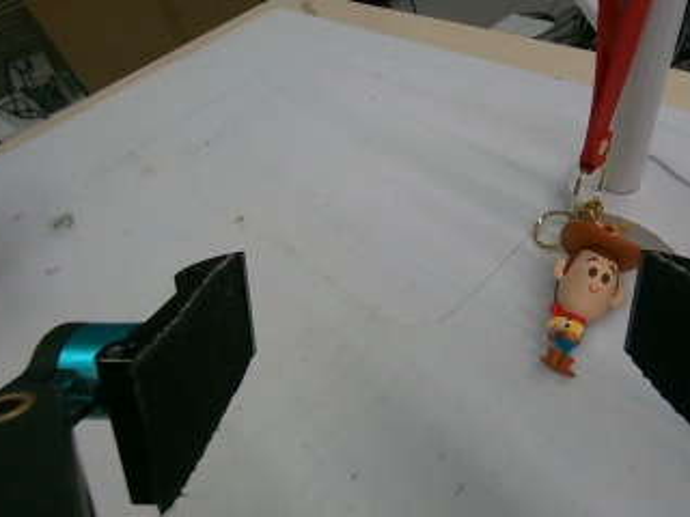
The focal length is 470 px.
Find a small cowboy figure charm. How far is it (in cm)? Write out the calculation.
Pixel: (604, 255)
Edge pixels: (550, 367), (607, 229)
Span in pixels = √((607 - 550)² + (367 - 229)²) = 149 px
True span ≈ 6.8 cm
Distance from the camera = focal length × true span / span in pixels = 470 × 6.8 / 149 = 21.4 cm
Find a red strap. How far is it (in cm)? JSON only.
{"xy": [611, 78], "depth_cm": 18.9}
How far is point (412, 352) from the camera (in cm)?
22.8
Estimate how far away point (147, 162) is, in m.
0.397
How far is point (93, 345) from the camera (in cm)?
7.2
